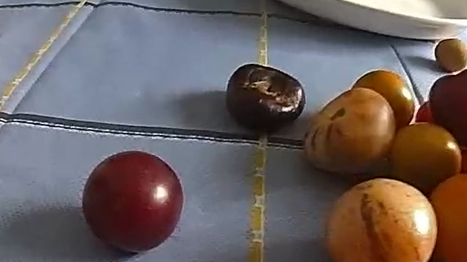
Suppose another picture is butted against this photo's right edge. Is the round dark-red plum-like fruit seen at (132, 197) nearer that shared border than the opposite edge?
no
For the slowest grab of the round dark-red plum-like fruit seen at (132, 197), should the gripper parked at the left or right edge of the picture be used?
right
